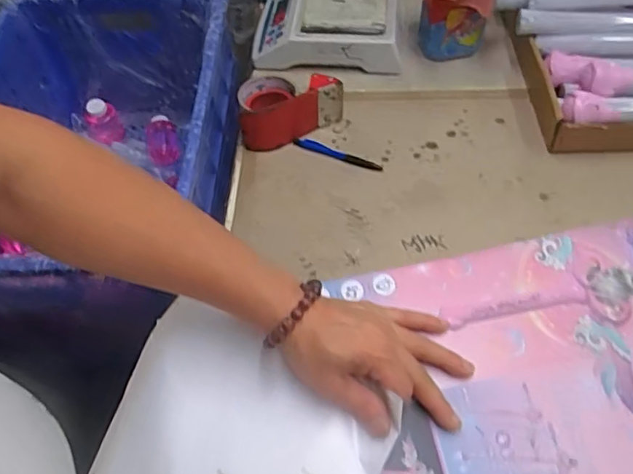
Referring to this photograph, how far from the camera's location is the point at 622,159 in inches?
28.48

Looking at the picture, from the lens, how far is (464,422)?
1.393 feet

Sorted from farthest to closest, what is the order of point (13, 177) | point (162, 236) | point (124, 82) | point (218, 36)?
1. point (124, 82)
2. point (218, 36)
3. point (162, 236)
4. point (13, 177)

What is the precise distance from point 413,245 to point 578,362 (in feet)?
0.847

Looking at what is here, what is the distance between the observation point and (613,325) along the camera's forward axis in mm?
458

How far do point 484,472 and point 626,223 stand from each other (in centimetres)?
26.5

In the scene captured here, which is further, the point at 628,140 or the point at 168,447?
the point at 628,140

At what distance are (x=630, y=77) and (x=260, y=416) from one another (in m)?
0.633

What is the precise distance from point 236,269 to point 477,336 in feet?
0.675

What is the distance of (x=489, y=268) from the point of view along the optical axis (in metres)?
0.489

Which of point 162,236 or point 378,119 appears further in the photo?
point 378,119

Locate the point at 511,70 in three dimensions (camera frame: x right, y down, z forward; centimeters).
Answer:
(30.1, -25.8, 84.8)

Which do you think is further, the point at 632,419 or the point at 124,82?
the point at 124,82

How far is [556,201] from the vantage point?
0.687 meters

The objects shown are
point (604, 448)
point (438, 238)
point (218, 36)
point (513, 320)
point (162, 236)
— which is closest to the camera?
point (162, 236)

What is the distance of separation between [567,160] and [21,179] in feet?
2.149

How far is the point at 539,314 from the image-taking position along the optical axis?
1.519 ft

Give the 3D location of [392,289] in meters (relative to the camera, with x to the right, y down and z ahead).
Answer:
(0.065, 0.044, 0.478)

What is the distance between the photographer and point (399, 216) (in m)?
0.695

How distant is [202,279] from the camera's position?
1.257 ft

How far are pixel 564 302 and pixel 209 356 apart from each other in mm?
298

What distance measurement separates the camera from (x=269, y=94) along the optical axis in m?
0.773

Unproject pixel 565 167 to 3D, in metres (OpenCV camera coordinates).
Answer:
(0.325, -0.091, 0.724)
